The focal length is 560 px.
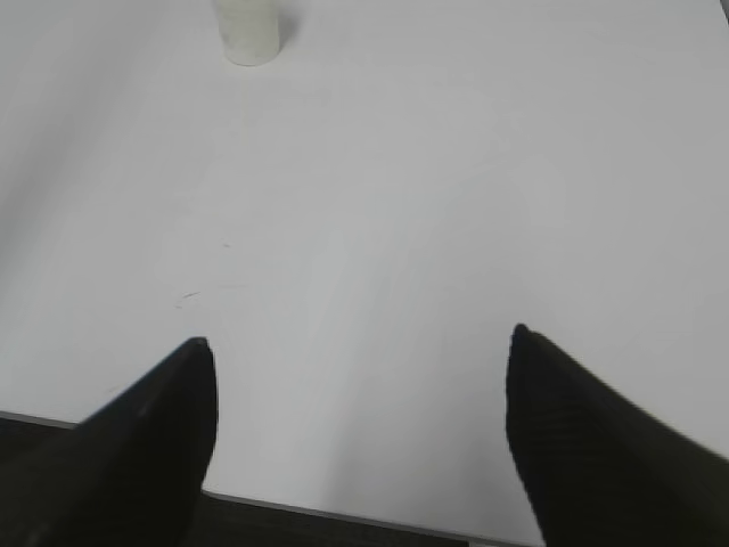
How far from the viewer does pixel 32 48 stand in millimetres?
532

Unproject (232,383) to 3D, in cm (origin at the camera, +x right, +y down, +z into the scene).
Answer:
(-8.2, 8.0, 34.4)

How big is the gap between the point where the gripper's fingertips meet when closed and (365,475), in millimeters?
217

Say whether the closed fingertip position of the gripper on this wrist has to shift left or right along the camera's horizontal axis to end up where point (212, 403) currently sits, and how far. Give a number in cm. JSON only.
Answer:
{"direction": "left", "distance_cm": 3.1}

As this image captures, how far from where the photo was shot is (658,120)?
1.599 ft

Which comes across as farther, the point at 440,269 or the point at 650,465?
the point at 440,269

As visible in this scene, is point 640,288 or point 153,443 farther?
point 640,288

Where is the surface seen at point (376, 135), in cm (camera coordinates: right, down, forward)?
(0.8, -10.0, 47.3)

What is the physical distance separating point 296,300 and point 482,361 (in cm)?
12.9

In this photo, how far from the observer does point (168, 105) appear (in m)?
0.490

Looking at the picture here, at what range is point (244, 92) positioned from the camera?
0.501m

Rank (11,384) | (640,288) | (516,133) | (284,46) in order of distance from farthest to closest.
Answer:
(284,46) → (516,133) → (640,288) → (11,384)

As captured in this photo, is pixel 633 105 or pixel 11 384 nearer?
pixel 11 384

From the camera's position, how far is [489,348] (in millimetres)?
360

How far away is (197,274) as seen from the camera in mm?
390

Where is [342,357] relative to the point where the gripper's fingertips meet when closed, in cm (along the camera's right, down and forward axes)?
(-1.5, 4.1, 23.4)

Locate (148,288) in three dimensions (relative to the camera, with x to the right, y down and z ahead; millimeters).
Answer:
(-149, 25, 382)

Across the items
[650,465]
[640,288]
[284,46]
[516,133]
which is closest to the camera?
[650,465]

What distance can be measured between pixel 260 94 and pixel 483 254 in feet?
0.819

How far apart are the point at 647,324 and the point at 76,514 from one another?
37.8 centimetres

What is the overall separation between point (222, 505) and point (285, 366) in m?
0.084

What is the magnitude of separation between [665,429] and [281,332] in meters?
0.300

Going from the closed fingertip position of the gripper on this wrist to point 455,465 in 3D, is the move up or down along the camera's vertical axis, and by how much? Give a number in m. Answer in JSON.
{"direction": "down", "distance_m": 0.095}

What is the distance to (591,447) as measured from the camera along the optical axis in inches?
3.27

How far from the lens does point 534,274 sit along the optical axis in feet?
1.292

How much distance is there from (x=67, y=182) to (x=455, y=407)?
1.100ft

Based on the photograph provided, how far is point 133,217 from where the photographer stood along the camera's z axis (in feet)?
1.371
